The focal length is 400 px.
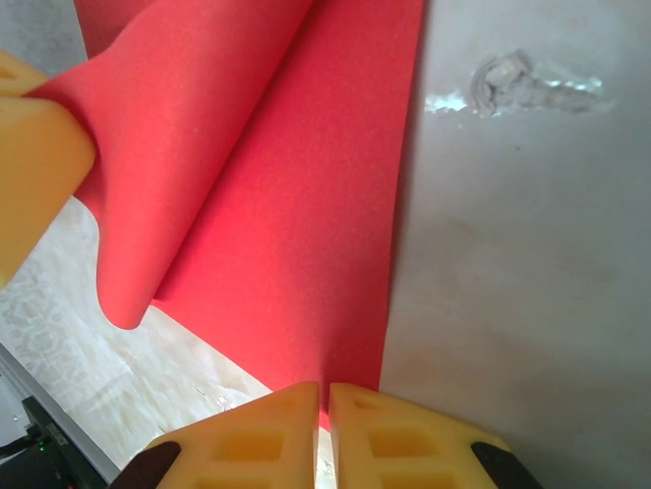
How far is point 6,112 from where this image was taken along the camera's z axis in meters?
0.075

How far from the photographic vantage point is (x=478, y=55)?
5.0 cm

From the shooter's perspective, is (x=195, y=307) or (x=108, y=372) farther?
(x=108, y=372)

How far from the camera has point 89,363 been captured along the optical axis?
0.226 metres

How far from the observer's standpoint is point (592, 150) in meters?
0.046

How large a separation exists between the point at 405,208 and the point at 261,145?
3.1cm

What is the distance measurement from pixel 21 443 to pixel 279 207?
0.423 metres

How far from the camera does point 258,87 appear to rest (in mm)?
68

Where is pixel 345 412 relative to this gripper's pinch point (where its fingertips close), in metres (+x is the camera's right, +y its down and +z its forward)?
(0.003, -0.005, -0.020)

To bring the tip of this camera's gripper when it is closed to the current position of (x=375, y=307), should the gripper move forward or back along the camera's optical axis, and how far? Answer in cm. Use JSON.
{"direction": "back", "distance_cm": 2.0}

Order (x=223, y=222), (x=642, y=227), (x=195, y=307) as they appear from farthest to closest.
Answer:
1. (x=195, y=307)
2. (x=223, y=222)
3. (x=642, y=227)

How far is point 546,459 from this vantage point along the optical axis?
6.2cm

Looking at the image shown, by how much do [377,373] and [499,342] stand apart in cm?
2.7

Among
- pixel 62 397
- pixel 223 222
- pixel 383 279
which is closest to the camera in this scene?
pixel 383 279

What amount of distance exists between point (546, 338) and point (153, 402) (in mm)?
171

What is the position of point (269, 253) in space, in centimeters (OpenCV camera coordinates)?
(-1.2, 0.1, 8.7)

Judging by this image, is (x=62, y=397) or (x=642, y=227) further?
(x=62, y=397)

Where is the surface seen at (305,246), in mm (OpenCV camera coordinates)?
(-4, -1, 79)

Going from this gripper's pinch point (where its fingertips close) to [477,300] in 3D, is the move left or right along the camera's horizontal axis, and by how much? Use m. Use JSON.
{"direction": "right", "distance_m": 0.022}

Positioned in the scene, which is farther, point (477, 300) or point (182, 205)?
point (182, 205)

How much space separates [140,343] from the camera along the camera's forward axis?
161mm

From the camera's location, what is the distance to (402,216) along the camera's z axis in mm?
65

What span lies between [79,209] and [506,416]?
16.3 centimetres

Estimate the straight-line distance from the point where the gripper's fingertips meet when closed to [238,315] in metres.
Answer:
0.031

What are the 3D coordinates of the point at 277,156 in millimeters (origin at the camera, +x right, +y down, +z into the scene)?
(-9, -17, 76)

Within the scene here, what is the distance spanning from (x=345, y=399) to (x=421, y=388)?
0.050 feet

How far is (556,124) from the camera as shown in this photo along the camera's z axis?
47mm
